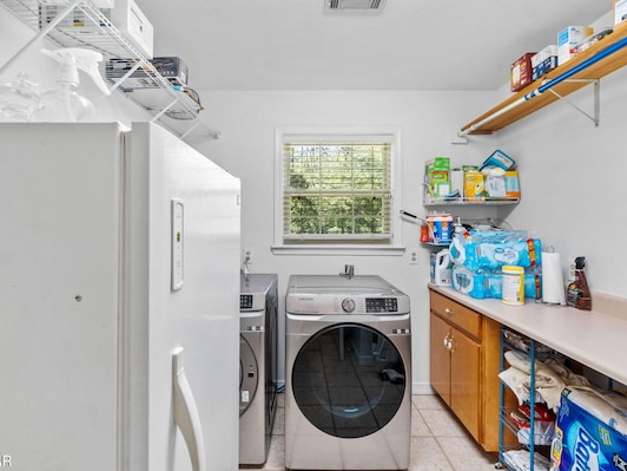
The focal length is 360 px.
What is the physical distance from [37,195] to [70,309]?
20cm

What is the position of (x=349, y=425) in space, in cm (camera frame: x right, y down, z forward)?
(20, 104, 201)

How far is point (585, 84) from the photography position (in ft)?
6.73

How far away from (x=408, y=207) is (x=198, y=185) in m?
2.39

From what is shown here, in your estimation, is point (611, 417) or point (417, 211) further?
point (417, 211)

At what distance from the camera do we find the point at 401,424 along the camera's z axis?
2.01m

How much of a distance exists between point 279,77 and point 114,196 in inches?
93.7

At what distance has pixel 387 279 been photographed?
2.98 m

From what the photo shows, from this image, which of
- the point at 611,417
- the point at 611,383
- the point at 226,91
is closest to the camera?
the point at 611,417

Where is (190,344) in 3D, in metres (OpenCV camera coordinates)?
(-0.28, 0.24, 0.81)

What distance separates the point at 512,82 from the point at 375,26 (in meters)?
0.91

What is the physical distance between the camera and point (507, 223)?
9.55ft

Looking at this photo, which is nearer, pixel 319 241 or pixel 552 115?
pixel 552 115

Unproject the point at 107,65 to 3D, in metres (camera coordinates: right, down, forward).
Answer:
(-0.96, -0.79, 1.65)

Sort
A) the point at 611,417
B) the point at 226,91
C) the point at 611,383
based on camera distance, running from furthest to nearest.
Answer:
the point at 226,91, the point at 611,383, the point at 611,417

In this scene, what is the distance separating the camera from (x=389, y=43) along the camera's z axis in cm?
223

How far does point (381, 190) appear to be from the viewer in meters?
3.05

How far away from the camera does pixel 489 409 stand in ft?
6.71

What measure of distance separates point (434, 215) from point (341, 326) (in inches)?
52.3

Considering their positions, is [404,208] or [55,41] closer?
[55,41]

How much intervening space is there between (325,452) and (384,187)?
1984 mm

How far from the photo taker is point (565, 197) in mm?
2298

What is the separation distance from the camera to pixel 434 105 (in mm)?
2990
